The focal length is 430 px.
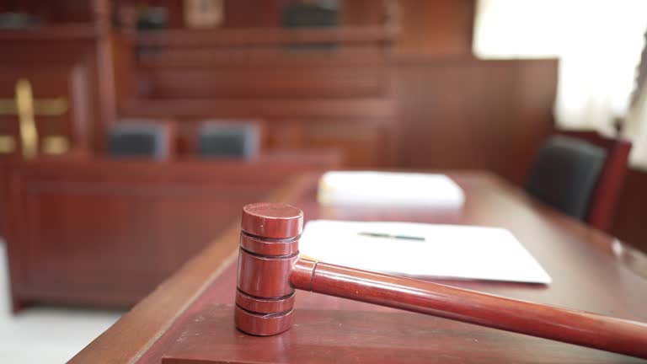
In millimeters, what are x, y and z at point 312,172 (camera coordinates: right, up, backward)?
(-36, 33, -1482)

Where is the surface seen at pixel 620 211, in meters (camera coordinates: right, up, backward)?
(1.47, -0.15, -2.13)

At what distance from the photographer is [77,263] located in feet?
6.15

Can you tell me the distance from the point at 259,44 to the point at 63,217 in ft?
10.8

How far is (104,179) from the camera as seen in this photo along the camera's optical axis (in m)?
1.78

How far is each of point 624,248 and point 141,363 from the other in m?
0.67

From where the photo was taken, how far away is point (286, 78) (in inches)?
143

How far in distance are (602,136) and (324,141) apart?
2.46 meters

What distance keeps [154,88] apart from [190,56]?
27.9 inches

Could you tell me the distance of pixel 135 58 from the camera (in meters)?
3.98

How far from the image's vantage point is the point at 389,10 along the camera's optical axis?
12.0 ft

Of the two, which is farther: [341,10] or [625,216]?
[341,10]

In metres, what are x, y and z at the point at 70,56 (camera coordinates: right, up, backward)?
(-2.07, 1.02, -3.51)

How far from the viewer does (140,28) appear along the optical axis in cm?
434

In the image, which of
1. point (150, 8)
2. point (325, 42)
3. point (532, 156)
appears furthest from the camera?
point (150, 8)

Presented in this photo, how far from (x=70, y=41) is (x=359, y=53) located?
2355mm

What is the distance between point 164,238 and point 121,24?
291cm

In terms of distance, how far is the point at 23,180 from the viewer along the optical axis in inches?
72.9

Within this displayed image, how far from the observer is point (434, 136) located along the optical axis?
11.1 feet

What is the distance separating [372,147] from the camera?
3.40 m

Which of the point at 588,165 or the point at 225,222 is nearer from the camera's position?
the point at 588,165

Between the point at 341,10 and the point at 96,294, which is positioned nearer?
the point at 96,294

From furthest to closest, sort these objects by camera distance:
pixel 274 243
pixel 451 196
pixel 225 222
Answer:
1. pixel 225 222
2. pixel 451 196
3. pixel 274 243
